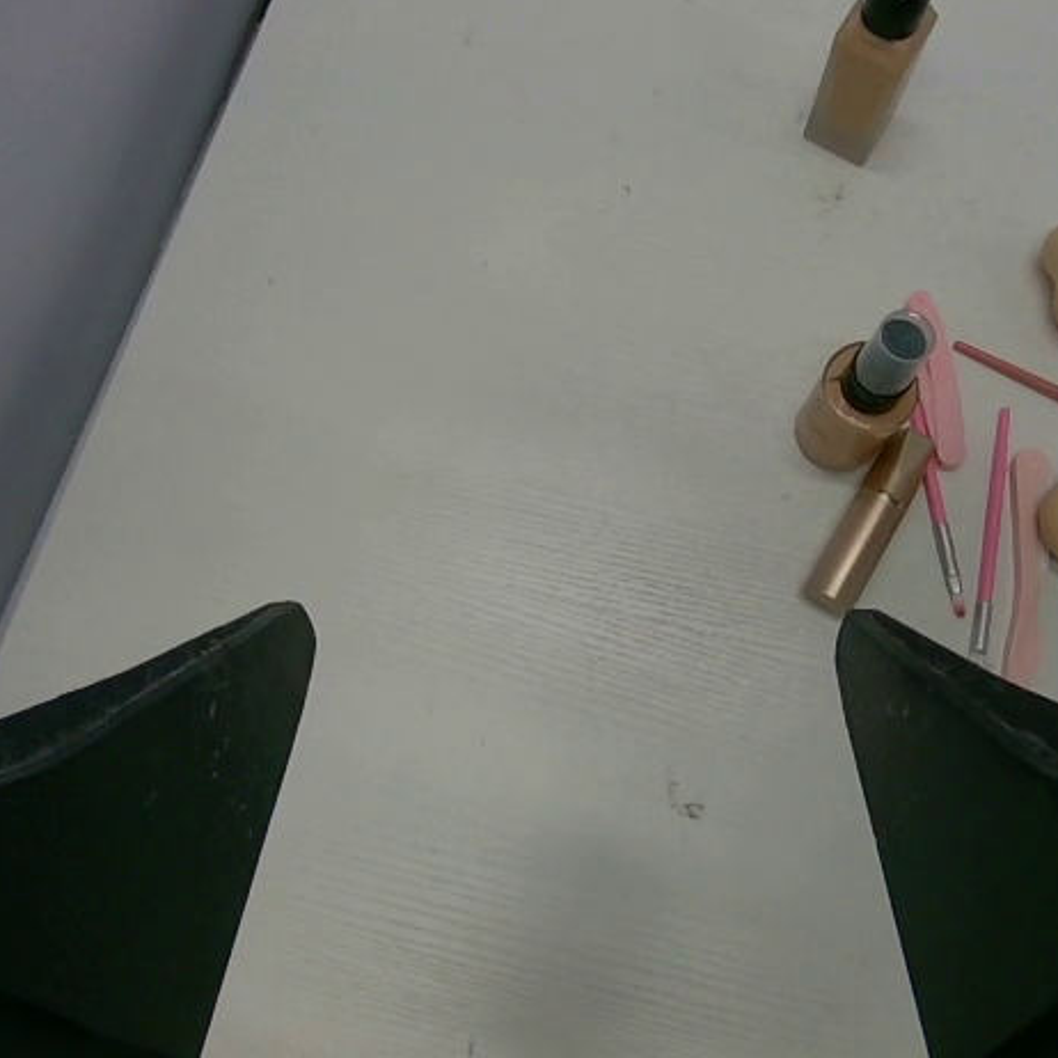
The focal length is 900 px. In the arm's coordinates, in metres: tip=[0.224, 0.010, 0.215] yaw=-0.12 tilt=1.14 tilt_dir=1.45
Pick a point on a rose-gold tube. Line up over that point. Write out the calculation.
Rose-gold tube: at (848, 564)
Going straight down, the gripper lands at: (591, 700)
Offset right in the picture ≈ 0.099 m
Offset up in the picture ≈ 0.051 m
Picture right, in the arm's axes = (cos(yaw), sin(yaw)) = (cos(-0.12), sin(-0.12)) = (0.993, -0.120)
Picture up, in the arm's axes = (-sin(yaw), cos(yaw)) = (0.120, 0.993)
Move = offset right × picture right + offset up × picture up = 0.099 × (0.993, -0.120) + 0.051 × (0.120, 0.993) = (0.104, 0.039) m
Goal = tip + move = (0.224, 0.010) + (0.104, 0.039) = (0.328, 0.049) m
Distance to move = √(0.104² + 0.039²) = 0.111 m
Lined up before the move (within 0.02 m)? 0.111 ≥ 0.02, so no
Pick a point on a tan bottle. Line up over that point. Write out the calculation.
Tan bottle: at (878, 44)
Going straight down, the gripper lands at: (591, 700)
Offset right in the picture ≈ 0.108 m
Offset up in the picture ≈ 0.246 m
Picture right, in the arm's axes = (cos(yaw), sin(yaw)) = (cos(-0.12), sin(-0.12)) = (0.993, -0.120)
Picture up, in the arm's axes = (-sin(yaw), cos(yaw)) = (0.120, 0.993)
Move = offset right × picture right + offset up × picture up = 0.108 × (0.993, -0.120) + 0.246 × (0.120, 0.993) = (0.137, 0.231) m
Goal = tip + move = (0.224, 0.010) + (0.137, 0.231) = (0.361, 0.241) m
Distance to move = √(0.137² + 0.231²) = 0.269 m
Lined up before the move (within 0.02 m)? 0.269 ≥ 0.02, so no
